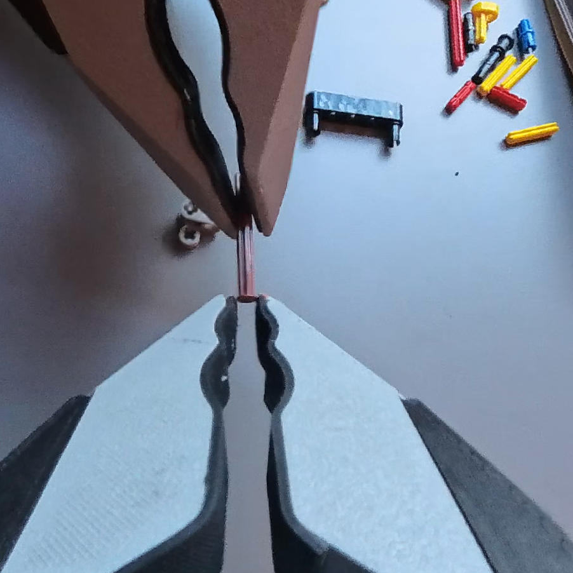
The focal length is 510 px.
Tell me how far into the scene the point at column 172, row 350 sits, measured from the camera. 4.2in
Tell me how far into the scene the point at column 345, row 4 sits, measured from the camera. 9.2in
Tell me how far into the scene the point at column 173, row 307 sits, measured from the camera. 6.9in
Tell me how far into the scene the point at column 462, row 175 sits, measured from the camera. 8.6in
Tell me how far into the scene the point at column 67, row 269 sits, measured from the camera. 6.8in
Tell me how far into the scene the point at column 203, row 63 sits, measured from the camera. 8.3in
